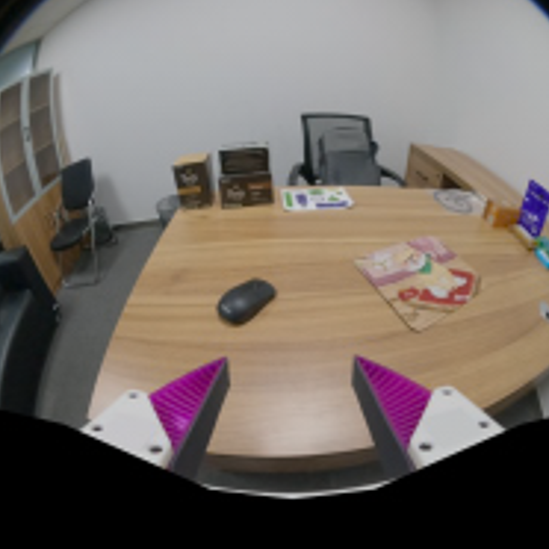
- Guess how far the point at (249,335) is from the lens.
(A) 15.7 inches
(B) 28.9 inches
(C) 4.6 inches
(D) 8.5 inches
- (A) 15.7 inches
- Compute the depth of the point at (414,396) in camera coordinates.
(A) 19.6 inches
(B) 3.8 inches
(C) 11.4 inches
(D) 6.6 inches
- (B) 3.8 inches
- Find the distance between the point at (169,255) and the camera.
(A) 12.2 inches
(B) 6.7 inches
(C) 22.2 inches
- (C) 22.2 inches
- the depth at the point at (405,146)?
(A) 63.9 inches
(B) 123.6 inches
- (A) 63.9 inches
